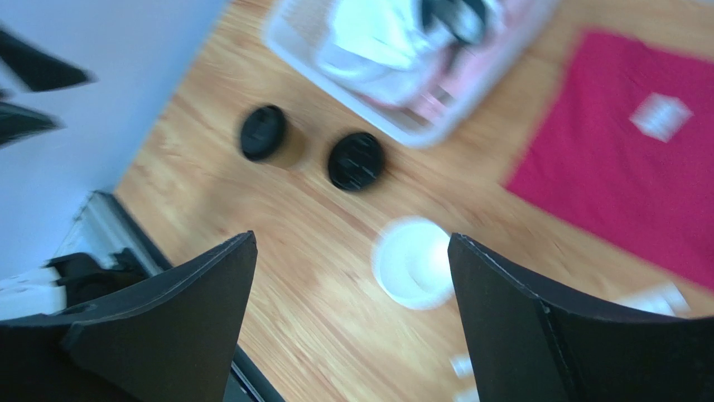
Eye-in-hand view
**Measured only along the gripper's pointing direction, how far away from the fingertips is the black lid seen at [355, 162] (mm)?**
297 millimetres in the pointing direction.

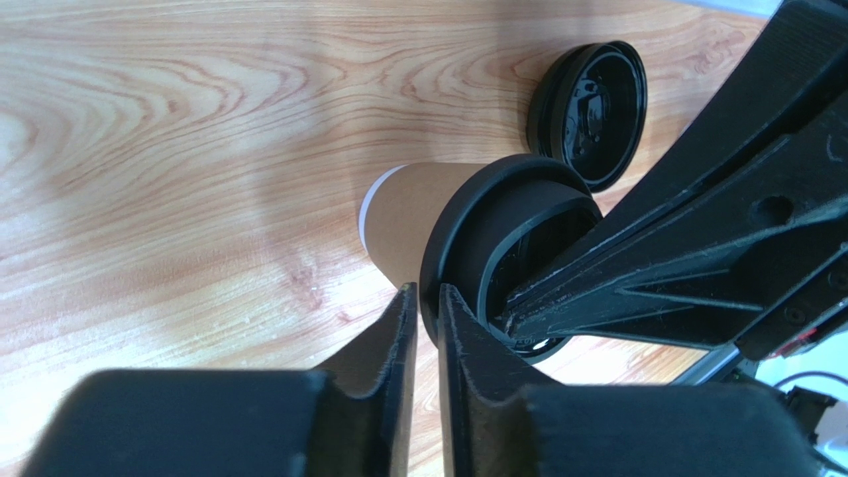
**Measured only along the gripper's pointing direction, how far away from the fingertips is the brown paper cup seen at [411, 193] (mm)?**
55 millimetres in the pointing direction.

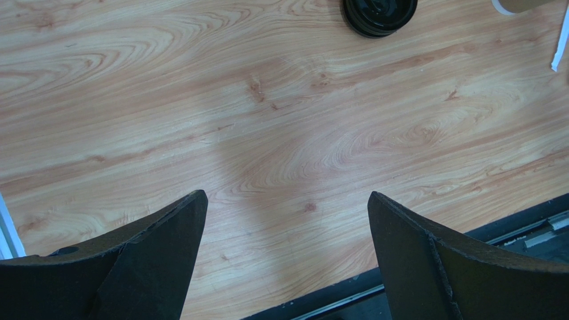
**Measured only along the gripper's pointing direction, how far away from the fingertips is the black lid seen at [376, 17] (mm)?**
298 millimetres in the pointing direction.

